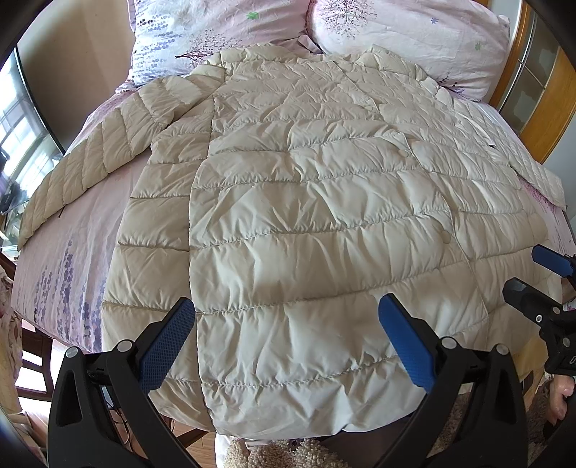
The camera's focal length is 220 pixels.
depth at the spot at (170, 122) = 21.2 cm
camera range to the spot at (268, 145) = 18.5 cm
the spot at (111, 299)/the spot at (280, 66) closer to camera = the spot at (111, 299)
